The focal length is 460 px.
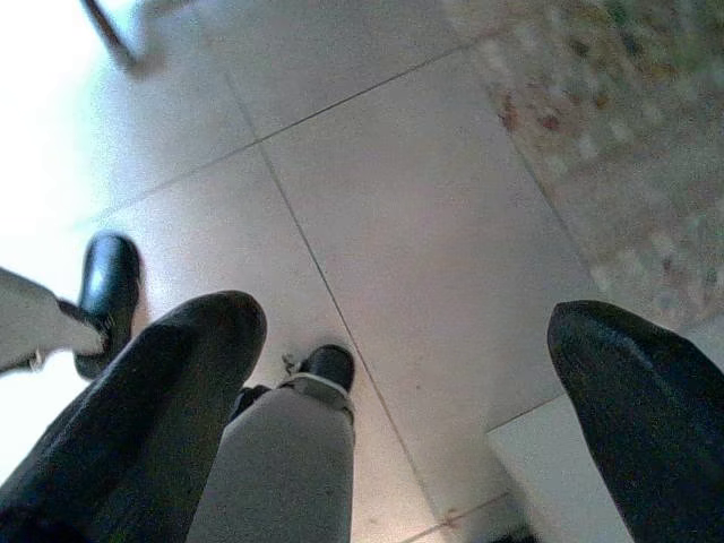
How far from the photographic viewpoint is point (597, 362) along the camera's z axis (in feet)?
0.269

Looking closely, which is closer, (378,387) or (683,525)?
(683,525)

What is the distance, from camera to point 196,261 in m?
0.598

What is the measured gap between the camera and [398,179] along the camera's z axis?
1.949ft

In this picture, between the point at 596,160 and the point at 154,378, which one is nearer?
the point at 154,378

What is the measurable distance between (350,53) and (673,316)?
0.545 metres

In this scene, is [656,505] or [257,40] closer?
[656,505]

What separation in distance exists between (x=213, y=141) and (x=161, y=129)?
71 mm

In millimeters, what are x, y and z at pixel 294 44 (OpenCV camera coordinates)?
(-89, -292, 589)

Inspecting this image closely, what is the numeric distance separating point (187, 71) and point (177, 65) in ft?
0.052

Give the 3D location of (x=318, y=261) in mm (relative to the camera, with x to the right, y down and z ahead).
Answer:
(-58, -9, 595)

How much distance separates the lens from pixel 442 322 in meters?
0.595

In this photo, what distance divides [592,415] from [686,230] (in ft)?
2.084

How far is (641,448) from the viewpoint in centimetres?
7.2

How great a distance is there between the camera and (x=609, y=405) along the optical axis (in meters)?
0.079

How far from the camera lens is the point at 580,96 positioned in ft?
1.946

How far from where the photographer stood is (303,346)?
60.1 cm
